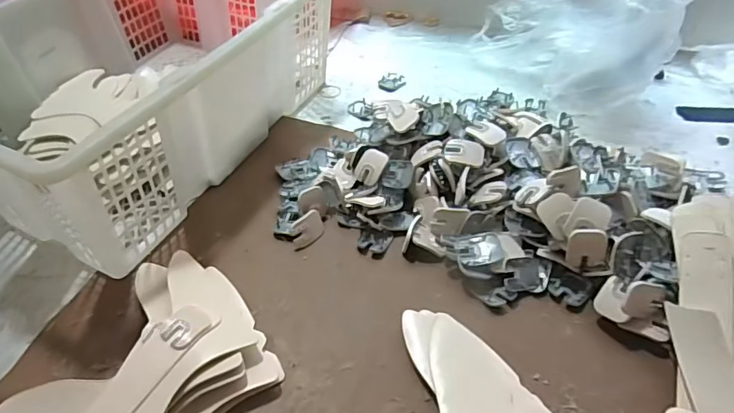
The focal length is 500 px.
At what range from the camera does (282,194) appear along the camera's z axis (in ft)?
1.851

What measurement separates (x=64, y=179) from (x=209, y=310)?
0.158 metres

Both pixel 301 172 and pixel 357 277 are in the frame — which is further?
pixel 301 172

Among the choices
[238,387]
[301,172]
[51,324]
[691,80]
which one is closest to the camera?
[238,387]

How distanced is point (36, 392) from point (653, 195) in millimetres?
593

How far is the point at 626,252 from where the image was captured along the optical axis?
44.5 cm

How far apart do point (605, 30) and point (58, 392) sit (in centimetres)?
69.1

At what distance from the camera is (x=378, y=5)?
2.917ft

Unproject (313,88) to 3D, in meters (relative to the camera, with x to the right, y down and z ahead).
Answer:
(-0.080, -0.168, 0.711)

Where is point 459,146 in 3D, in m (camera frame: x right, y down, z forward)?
(0.093, -0.062, 0.538)

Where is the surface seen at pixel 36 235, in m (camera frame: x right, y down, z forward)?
(-0.362, 0.032, 0.507)

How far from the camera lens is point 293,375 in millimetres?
414

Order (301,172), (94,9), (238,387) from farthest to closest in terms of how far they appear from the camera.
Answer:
(94,9) > (301,172) > (238,387)

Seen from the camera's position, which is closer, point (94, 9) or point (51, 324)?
point (51, 324)

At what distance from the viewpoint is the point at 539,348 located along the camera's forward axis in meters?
0.446

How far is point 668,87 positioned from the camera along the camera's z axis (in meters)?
0.744

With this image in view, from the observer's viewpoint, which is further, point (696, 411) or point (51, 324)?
point (51, 324)

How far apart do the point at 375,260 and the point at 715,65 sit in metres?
0.559

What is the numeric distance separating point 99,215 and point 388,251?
277 mm

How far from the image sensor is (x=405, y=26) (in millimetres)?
880

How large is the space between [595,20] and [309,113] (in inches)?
14.60

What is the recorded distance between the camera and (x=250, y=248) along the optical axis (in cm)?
51.2

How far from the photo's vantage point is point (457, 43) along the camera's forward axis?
0.826 metres
